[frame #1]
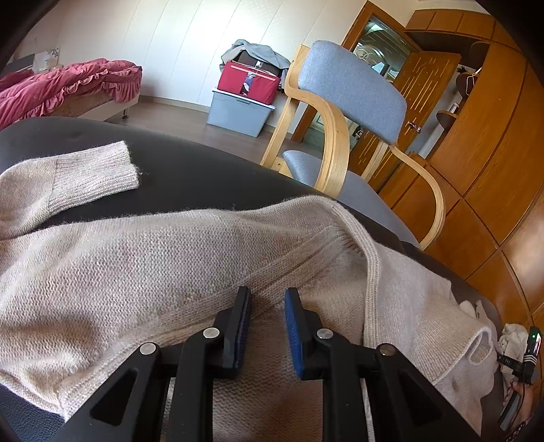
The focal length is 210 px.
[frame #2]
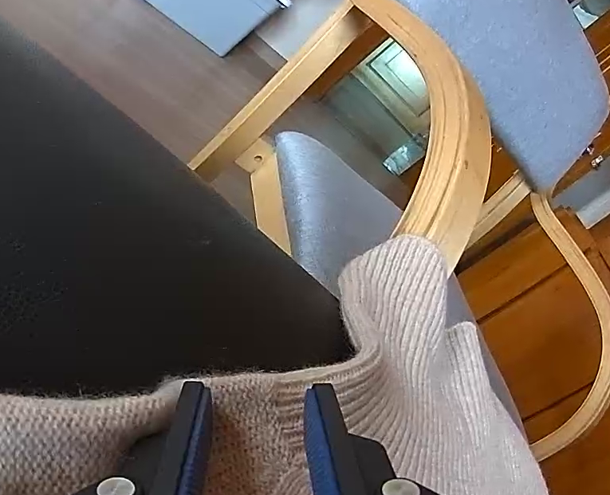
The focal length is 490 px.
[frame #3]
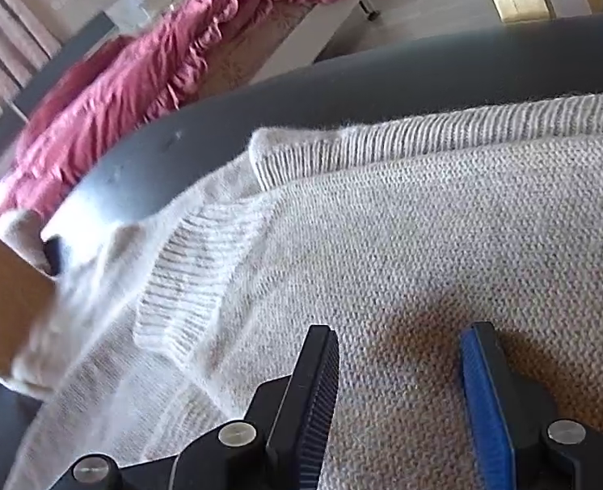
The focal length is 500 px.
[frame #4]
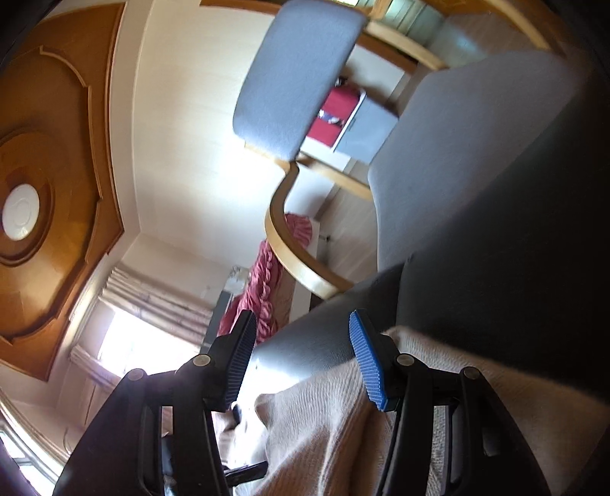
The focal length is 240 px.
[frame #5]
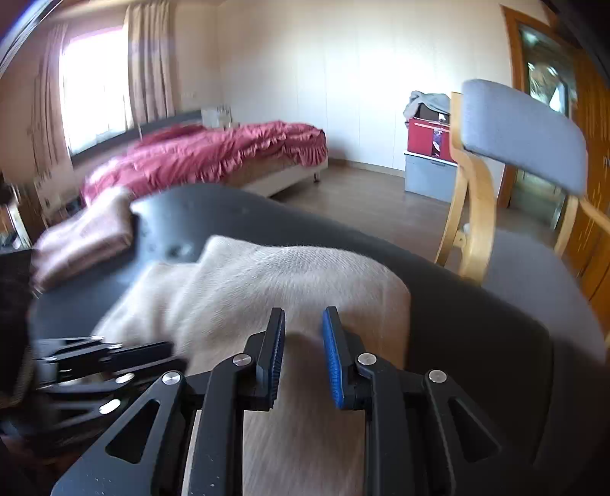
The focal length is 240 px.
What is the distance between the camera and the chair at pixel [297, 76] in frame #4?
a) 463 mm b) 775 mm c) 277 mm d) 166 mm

a

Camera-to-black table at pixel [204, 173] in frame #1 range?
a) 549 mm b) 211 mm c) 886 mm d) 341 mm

b

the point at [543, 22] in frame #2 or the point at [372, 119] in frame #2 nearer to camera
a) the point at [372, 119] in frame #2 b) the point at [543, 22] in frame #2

b

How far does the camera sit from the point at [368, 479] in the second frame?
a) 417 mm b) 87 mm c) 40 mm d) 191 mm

b

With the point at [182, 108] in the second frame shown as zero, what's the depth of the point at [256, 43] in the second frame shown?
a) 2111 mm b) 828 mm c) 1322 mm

b

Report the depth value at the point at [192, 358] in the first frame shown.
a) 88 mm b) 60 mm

b

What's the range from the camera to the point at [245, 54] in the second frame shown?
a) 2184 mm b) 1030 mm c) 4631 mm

a

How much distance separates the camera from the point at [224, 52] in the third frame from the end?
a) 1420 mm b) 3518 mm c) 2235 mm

a

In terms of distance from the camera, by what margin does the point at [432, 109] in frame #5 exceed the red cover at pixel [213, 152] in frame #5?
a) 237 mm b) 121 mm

a

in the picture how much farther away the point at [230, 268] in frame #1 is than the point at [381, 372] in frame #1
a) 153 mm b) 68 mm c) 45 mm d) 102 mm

b

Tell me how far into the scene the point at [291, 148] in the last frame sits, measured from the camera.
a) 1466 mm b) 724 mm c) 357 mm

a

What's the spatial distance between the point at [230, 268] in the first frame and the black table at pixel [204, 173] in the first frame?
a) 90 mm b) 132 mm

b

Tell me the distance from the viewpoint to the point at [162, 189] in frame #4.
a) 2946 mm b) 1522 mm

a

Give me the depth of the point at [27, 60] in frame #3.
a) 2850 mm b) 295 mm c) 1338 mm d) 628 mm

a

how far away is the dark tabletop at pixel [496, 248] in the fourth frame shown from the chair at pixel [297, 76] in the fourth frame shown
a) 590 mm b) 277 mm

a

